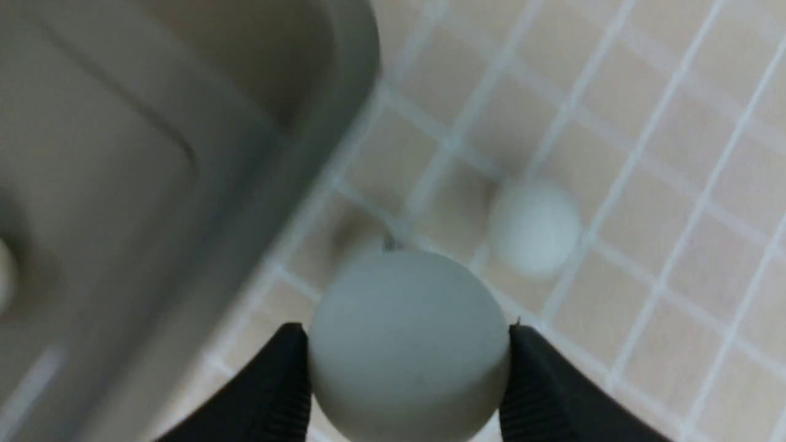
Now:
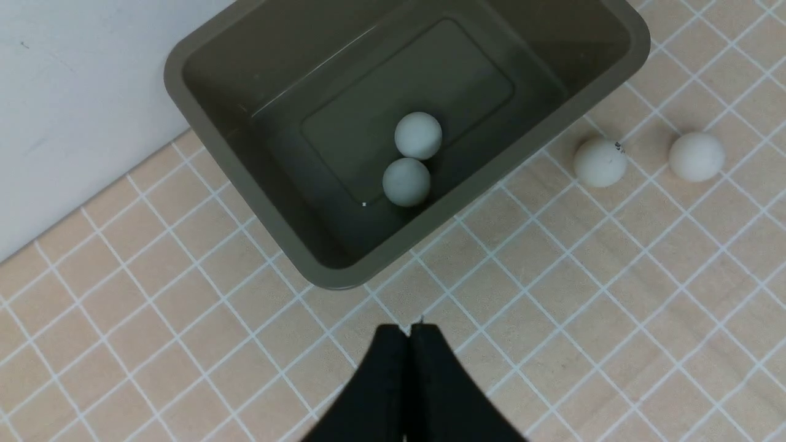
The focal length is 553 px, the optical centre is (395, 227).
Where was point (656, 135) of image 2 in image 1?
[463, 188]
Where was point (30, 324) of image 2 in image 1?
out of view
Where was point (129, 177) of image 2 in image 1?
out of view
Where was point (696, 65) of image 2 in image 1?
[501, 51]
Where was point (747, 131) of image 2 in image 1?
[602, 148]
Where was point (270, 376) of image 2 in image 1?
out of view
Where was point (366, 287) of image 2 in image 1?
out of view
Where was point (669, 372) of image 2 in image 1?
out of view
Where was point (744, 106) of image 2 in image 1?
[589, 106]
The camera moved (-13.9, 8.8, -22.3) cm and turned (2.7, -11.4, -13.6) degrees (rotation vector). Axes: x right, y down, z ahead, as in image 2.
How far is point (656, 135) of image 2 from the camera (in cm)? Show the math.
In image 1: (463, 188)
Lens distortion: small
Without the rotation = (463, 188) rotated by (-2.7, 11.4, 13.6) degrees = (582, 244)
Parallax in y = 244 − 135 = 109 px
Pixels from centre = 244 − 227 = 17 px
Depth = (focal length × move down − pixels from centre × move ahead) / parallax = (553 × 8.8 − 17 × (-22.3)) / 109 = (4866.4 − (-379.1)) / 109 = 5245.5 / 109 = 48.1 cm
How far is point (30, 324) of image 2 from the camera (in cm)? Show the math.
In image 1: out of view, so can't triangulate
Estimated depth ≈ 45.3 cm
